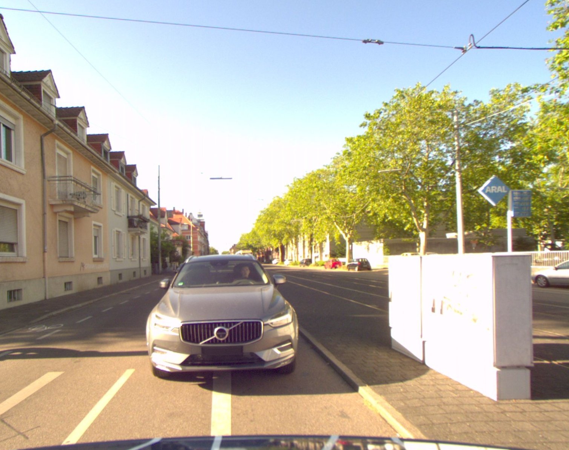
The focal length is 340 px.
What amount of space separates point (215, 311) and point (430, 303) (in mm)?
2612

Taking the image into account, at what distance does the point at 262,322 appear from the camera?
393cm

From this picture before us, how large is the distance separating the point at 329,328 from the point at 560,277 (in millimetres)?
15276

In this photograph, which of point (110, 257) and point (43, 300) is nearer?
point (43, 300)

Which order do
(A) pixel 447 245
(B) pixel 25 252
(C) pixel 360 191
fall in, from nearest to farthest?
(B) pixel 25 252 → (C) pixel 360 191 → (A) pixel 447 245

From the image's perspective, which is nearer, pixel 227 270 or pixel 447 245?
pixel 227 270

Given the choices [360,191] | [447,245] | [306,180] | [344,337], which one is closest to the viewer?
[344,337]

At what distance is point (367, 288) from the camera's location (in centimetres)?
1659

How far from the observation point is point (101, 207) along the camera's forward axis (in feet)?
62.2

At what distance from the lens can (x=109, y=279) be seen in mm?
19903

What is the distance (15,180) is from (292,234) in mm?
71554

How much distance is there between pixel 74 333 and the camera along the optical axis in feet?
24.5

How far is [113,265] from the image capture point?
20.9 m

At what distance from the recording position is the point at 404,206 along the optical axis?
36.5 m

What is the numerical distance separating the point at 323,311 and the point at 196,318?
21.8 feet

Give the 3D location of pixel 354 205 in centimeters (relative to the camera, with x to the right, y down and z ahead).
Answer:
(682, -187, 3832)

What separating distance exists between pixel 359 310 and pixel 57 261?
12.4 meters

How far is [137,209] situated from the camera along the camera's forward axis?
91.0 feet

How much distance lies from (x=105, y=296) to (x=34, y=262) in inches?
153

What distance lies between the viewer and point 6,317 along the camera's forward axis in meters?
8.79

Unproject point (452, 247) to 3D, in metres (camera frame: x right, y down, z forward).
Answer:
(20.54, 3.15, 48.38)

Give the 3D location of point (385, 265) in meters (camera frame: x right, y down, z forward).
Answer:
(11.54, 4.96, 43.91)

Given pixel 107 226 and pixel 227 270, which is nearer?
pixel 227 270
